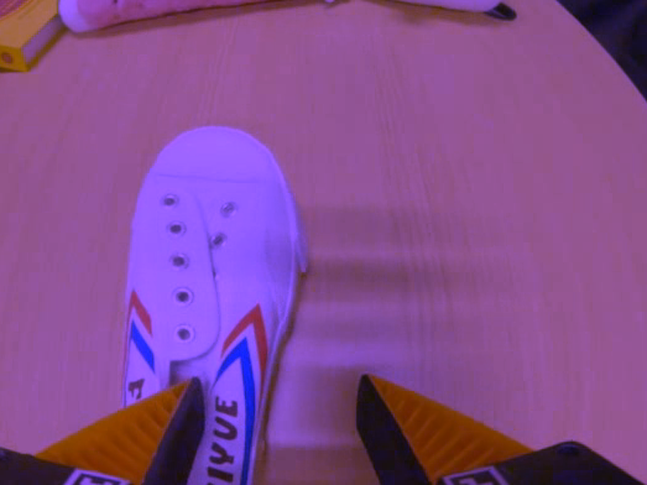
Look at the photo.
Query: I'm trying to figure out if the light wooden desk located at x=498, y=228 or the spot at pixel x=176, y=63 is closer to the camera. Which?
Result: The light wooden desk located at x=498, y=228 sits closer.
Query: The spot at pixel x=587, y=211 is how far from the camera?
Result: Roughly 25.1 cm.
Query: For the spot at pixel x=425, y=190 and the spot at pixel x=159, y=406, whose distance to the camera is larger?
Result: It would be the spot at pixel x=425, y=190.
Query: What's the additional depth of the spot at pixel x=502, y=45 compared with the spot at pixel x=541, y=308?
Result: 12.1 cm, approximately.
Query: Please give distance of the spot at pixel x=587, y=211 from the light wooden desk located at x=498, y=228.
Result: ~8.9 cm
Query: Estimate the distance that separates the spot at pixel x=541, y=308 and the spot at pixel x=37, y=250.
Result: ~32.5 cm
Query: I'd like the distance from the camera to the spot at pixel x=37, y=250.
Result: Approximately 21.5 cm.
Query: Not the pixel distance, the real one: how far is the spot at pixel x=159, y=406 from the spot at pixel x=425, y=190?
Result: About 20.3 cm apart.
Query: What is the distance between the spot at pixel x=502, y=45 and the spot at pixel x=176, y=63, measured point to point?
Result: Just about 32.8 cm.
